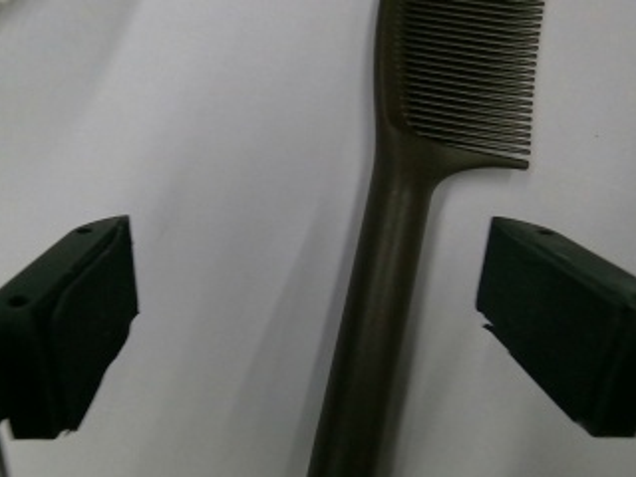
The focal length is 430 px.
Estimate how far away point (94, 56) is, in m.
0.17
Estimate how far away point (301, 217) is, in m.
0.15
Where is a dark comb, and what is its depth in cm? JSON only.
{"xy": [466, 58], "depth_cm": 13.8}
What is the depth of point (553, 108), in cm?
13.6
